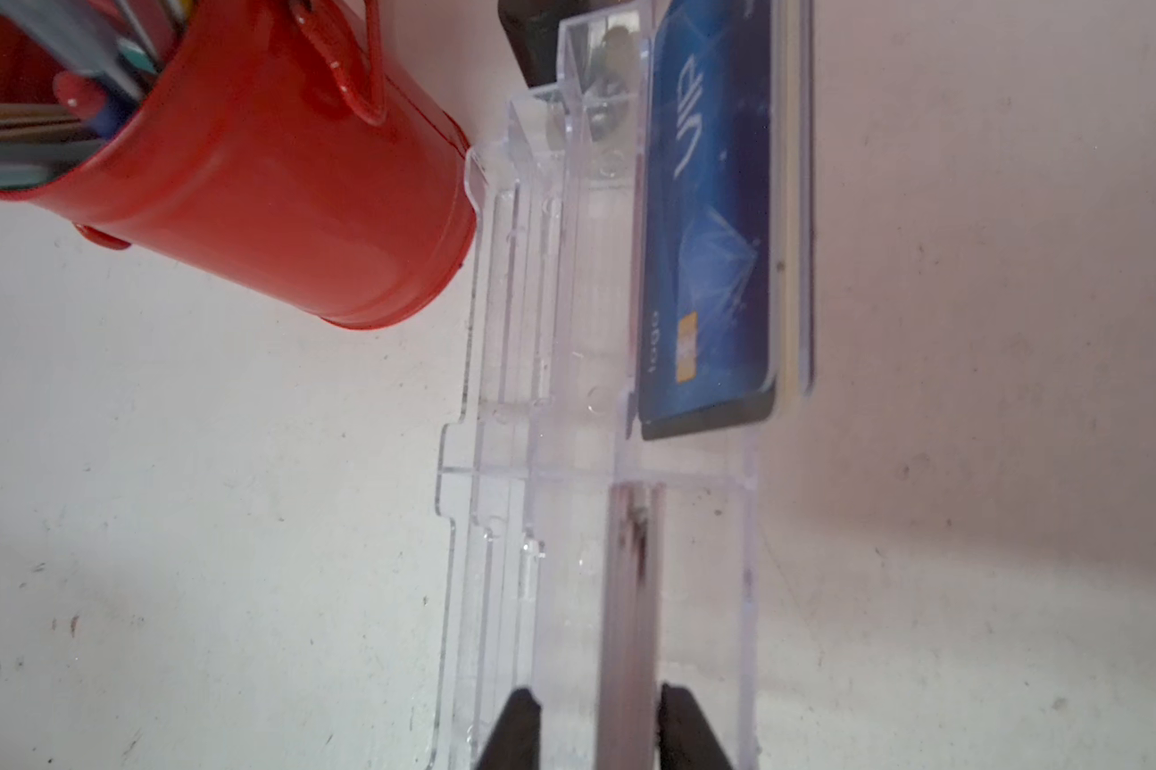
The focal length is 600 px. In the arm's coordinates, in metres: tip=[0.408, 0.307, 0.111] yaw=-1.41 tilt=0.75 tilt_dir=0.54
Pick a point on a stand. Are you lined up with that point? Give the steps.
Stand: at (501, 495)
Where the gripper would land if lowered straight down: (687, 625)
Error right in the image ~ -0.063 m
Error up in the image ~ 0.038 m
Image right, in the arm's axes = (cos(yaw), sin(yaw)) = (cos(-1.41), sin(-1.41)) = (0.160, -0.987)
Image up, in the arm's axes = (-sin(yaw), cos(yaw)) = (0.987, 0.160)
Move = error right * image right + error up * image up = -0.063 * (0.160, -0.987) + 0.038 * (0.987, 0.160) = (0.027, 0.068) m
Target = tip + move = (0.408, 0.307) + (0.027, 0.068) = (0.435, 0.375) m
Distance to move = sqrt(0.027**2 + 0.068**2) = 0.073 m
Lined up (within 0.02 m)? 0.073 >= 0.02, so no
